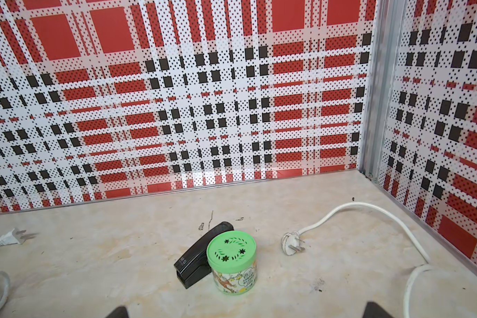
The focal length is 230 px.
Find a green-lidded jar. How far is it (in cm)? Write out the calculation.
Position in the image: (230, 250)
Edge pixels: (208, 262), (255, 262)
Span in the image = 255 − 208 = 47 px
Physical span ≈ 6.0 cm
Distance = focal length × physical span ÷ span in the image = 230 × 6.0 ÷ 47 = 29.4 cm
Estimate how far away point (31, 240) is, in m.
0.478
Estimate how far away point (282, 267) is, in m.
0.347
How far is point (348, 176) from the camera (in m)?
0.559
